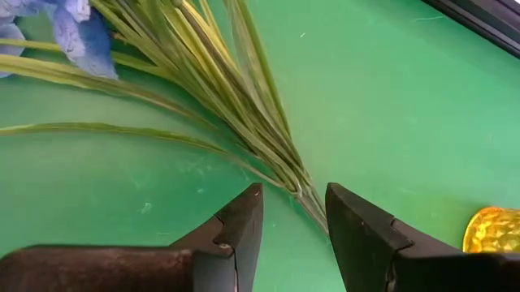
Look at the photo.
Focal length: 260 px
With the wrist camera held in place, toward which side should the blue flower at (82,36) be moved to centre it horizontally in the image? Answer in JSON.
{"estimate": "right"}
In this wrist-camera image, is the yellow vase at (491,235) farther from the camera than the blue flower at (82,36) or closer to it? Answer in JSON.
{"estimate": "farther"}
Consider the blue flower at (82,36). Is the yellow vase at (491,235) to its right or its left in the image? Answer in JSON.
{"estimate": "right"}
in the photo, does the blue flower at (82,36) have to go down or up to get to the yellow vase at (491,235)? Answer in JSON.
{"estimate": "down"}
